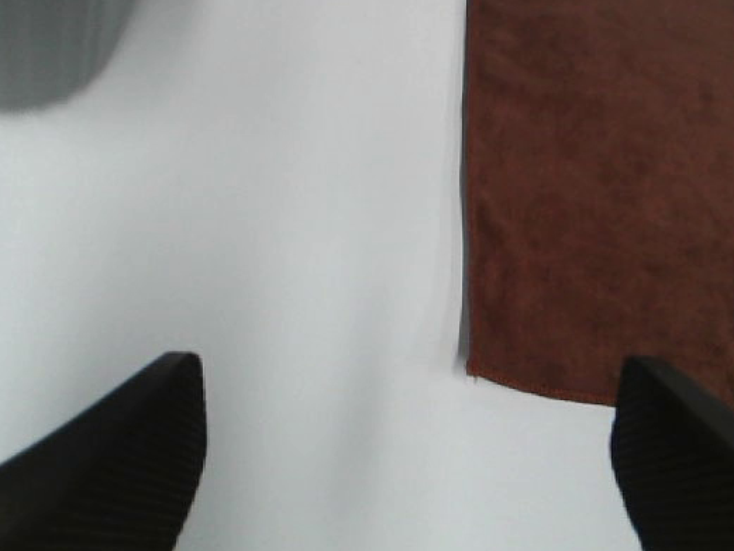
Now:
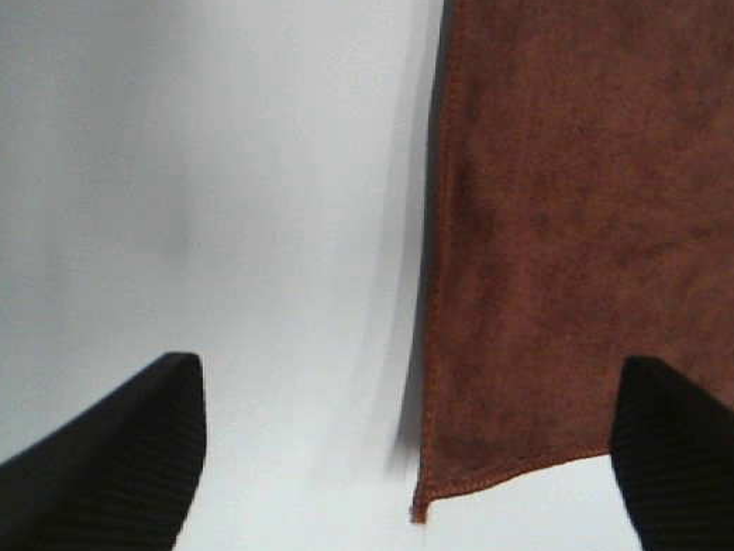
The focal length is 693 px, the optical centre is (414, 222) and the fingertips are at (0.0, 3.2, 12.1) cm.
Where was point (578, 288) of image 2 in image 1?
[565, 285]
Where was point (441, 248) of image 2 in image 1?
[473, 242]
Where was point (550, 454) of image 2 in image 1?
[563, 391]
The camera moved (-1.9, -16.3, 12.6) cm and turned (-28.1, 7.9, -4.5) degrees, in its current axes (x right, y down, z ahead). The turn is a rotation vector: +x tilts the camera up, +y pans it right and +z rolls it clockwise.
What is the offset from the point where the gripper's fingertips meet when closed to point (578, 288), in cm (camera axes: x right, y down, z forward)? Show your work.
In image 1: (565, 285)
Lens distortion: small
Corrected for the turn = (565, 285) rotated by (28.1, -7.9, 4.5) degrees = (482, -60)
Shift in y = -60 - 288 = -348 px
Pixels from centre = -60 - 222 = -282 px
Depth = (focal length * move down - pixels from centre * move ahead) / shift = (693 * (-16.3) - (-282) * 12.6) / (-348) = (-11295.9 - (-3553.2)) / (-348) = -7742.7 / (-348) = 22.2 cm
Right of the camera = (x - centre x) * depth / focal length = (578 - 414) * 22.2 / 693 = 5.3 cm
Down from the camera = (y - centre y) * depth / focal length = (288 - 222) * 22.2 / 693 = 2.1 cm
Offset = (right, down, depth) - fingertips = (5.3, 2.1, 22.2) - (0.0, 3.2, 12.1) = (5.3, -1.1, 10.1) cm
Would the fingertips close on that exact spot? no
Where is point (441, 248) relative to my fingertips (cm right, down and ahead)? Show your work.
In image 1: (473, 242)
Lens distortion: small
Corrected for the turn = (473, 242) rotated by (28.1, -7.9, 4.5) degrees = (389, -121)
Shift in y = -121 - 248 = -369 px
Pixels from centre = -121 - 222 = -343 px
Depth = (focal length * move down - pixels from centre * move ahead) / shift = (693 * (-16.3) - (-343) * 12.6) / (-369) = (-11295.9 - (-4321.8)) / (-369) = -6974.1 / (-369) = 18.9 cm
Right of the camera = (x - centre x) * depth / focal length = (441 - 414) * 18.9 / 693 = 0.7 cm
Down from the camera = (y - centre y) * depth / focal length = (248 - 222) * 18.9 / 693 = 0.7 cm
Offset = (right, down, depth) - fingertips = (0.7, 0.7, 18.9) - (0.0, 3.2, 12.1) = (0.7, -2.5, 6.8) cm
Would the fingertips close on that exact spot? no
